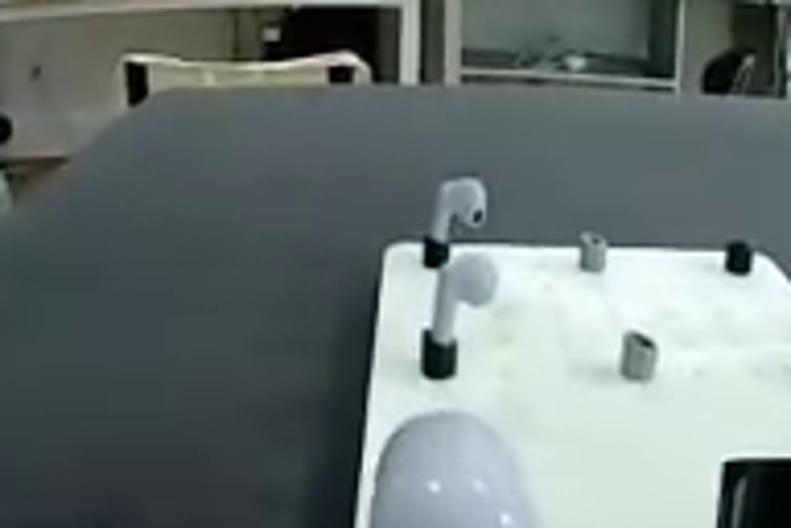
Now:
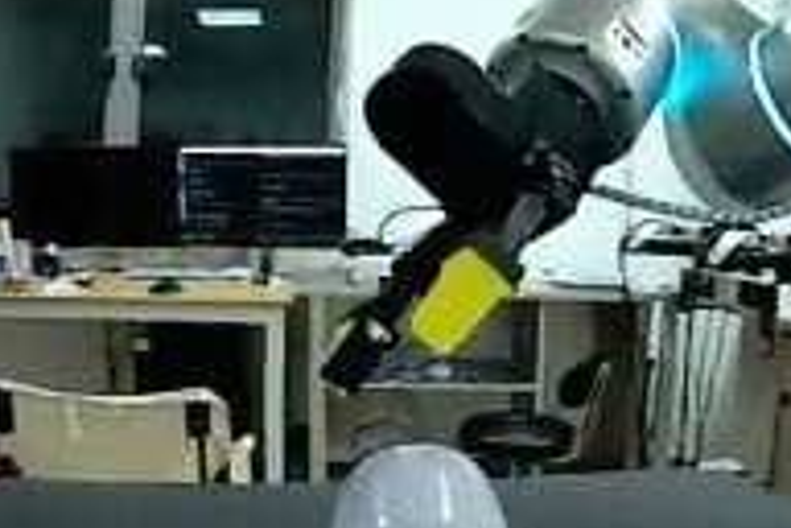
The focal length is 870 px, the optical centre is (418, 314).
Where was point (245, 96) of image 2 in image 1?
out of view
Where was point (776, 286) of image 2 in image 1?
out of view
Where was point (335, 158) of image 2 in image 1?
out of view
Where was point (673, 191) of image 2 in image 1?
out of view
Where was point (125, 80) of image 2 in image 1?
out of view
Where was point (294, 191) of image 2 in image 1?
out of view
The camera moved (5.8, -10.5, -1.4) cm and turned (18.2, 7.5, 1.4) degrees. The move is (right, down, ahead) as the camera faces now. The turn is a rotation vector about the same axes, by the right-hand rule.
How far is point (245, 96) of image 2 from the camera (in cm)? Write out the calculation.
In image 1: out of view, so can't triangulate
Depth by eye ≈ 289.8 cm
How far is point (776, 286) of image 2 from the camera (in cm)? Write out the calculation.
In image 1: out of view, so can't triangulate
Depth by eye ≈ 207.9 cm
